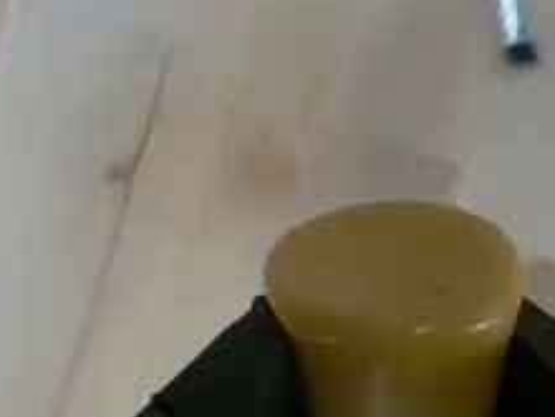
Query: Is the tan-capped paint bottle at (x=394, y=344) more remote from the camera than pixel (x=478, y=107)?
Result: no
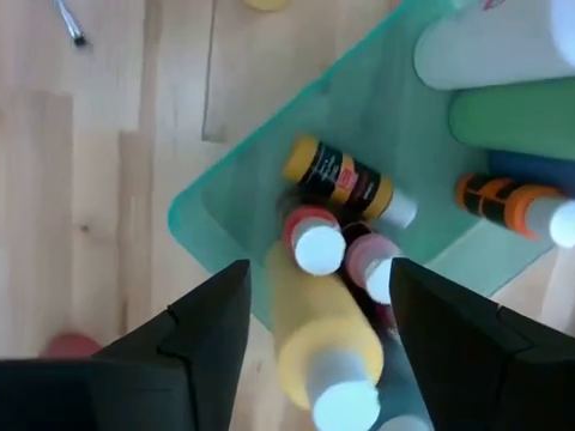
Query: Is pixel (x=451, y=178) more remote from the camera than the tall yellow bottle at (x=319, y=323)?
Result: yes
